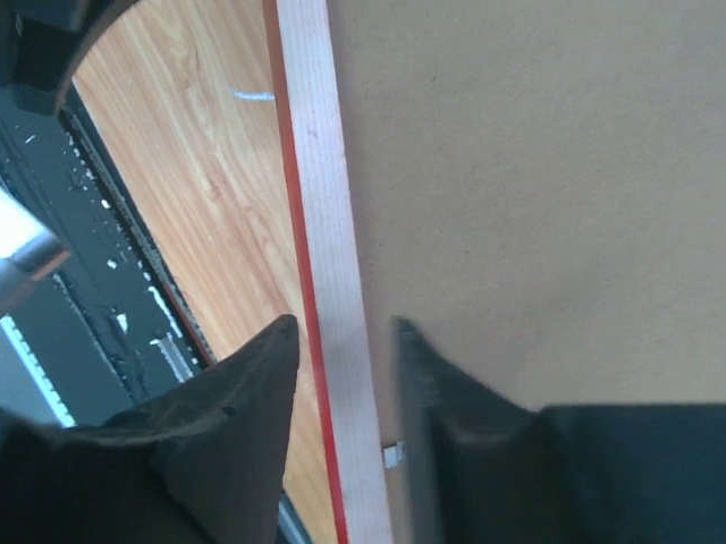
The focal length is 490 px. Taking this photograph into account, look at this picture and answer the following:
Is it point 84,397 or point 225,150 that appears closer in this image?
point 225,150

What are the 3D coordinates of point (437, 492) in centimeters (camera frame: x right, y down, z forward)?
(1.0, 3.0, 6.5)

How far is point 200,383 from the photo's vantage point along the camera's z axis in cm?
9.3

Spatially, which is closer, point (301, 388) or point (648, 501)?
point (648, 501)

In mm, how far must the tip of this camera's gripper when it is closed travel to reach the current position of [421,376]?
56

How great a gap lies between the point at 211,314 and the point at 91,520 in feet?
1.03

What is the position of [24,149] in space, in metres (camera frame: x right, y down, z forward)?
(-0.243, -0.088, 0.347)

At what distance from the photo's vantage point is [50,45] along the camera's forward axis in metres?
0.12

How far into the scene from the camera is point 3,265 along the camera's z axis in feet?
0.29

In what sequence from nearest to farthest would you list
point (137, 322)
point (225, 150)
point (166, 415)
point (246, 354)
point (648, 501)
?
point (648, 501) < point (166, 415) < point (246, 354) < point (225, 150) < point (137, 322)

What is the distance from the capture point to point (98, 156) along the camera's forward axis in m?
0.34

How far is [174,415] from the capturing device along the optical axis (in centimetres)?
7.5

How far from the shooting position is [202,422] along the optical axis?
0.07 m

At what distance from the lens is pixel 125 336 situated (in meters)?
0.36

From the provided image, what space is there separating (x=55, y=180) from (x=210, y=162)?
12.0cm

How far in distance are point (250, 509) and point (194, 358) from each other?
11.35 inches

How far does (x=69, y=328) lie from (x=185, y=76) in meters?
0.20

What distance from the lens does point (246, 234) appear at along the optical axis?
33.7 cm

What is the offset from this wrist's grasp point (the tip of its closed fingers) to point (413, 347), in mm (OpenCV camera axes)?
(17, 1, -34)

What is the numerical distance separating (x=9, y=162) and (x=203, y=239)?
0.15 m

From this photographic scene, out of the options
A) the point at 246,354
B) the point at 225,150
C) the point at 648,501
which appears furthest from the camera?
the point at 225,150

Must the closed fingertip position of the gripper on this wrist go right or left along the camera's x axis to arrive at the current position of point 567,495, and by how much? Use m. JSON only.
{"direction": "right", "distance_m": 0.019}

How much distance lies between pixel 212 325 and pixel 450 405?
0.30 metres

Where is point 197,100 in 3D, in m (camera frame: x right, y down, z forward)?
(-0.111, -0.115, 0.325)

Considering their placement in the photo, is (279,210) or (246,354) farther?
(279,210)

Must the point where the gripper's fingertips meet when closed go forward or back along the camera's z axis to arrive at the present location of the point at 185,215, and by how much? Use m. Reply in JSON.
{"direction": "forward", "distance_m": 0.191}

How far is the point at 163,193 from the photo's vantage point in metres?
0.34
